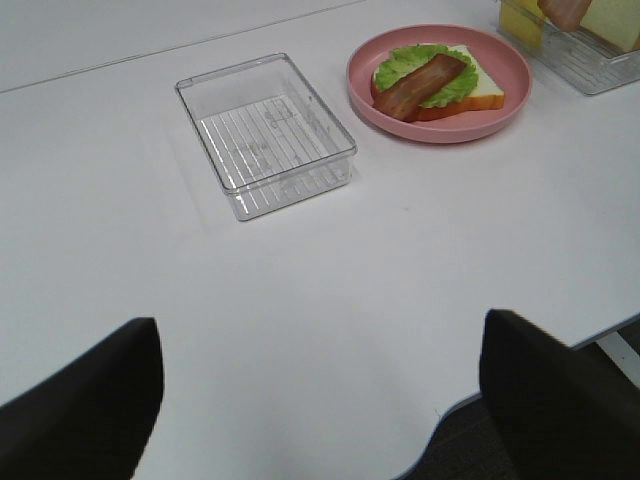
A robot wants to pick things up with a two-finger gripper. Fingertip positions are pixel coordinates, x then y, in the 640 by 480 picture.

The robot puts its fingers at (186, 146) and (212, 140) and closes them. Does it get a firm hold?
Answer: Yes

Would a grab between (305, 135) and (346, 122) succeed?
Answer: Yes

